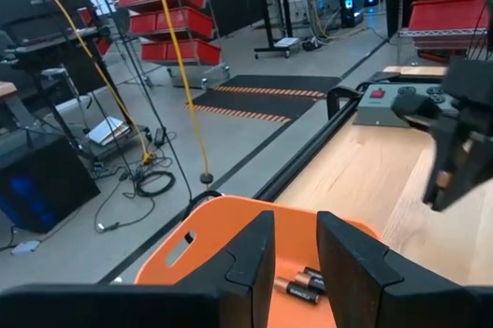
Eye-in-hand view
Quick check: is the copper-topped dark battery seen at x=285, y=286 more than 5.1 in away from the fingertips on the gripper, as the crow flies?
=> Yes
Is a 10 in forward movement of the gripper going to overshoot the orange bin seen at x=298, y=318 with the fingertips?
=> Yes
